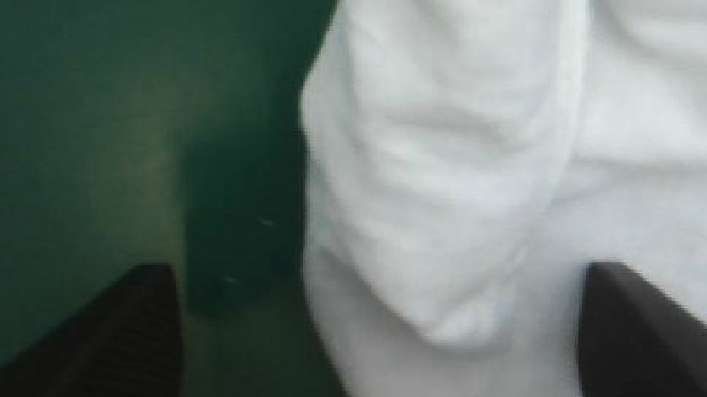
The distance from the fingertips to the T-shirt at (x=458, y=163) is 5 cm.
